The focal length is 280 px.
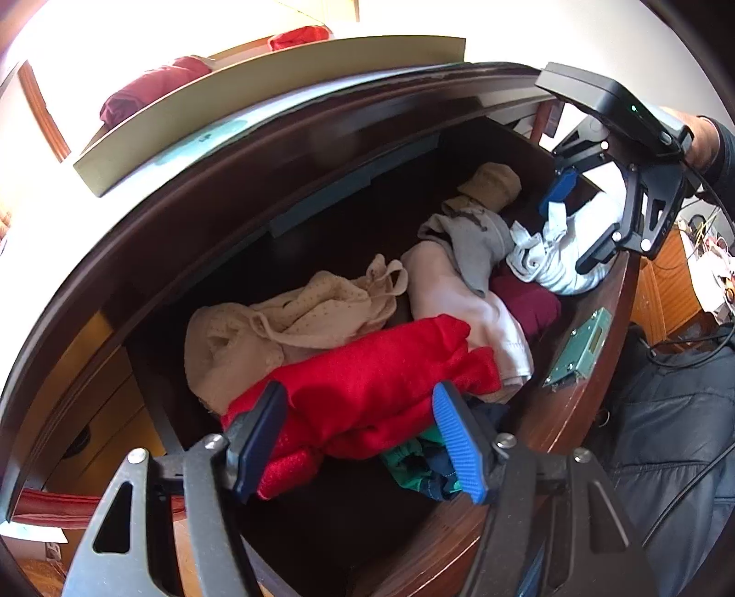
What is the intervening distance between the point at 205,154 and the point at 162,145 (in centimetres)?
5.2

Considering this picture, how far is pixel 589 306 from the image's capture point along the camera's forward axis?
0.189m

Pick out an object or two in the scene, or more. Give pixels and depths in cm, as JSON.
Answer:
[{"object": "red garment", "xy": [368, 386], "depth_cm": 12.1}, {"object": "tray", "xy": [252, 86], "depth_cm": 10.5}, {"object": "beige knit", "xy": [276, 322], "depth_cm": 16.3}, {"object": "open drawer", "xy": [593, 294], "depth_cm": 19.1}]

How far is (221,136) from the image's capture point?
89 mm

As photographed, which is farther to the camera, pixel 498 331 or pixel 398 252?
pixel 398 252

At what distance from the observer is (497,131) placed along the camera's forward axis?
257mm

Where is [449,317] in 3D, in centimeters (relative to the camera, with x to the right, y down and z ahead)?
(5.0, 0.2, 15.1)

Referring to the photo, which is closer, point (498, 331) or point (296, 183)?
point (296, 183)

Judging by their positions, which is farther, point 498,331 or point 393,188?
point 393,188

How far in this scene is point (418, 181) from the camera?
0.945ft

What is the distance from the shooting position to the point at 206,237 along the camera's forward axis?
0.110 metres

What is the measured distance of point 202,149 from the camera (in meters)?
0.086

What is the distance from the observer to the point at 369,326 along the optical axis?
167mm

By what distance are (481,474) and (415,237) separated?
0.222 meters

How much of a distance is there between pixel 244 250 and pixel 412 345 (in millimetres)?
190

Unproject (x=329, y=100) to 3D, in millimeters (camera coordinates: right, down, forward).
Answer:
(-14, -102, 105)

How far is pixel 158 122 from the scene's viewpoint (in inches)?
3.52

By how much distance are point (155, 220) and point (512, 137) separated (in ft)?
1.163
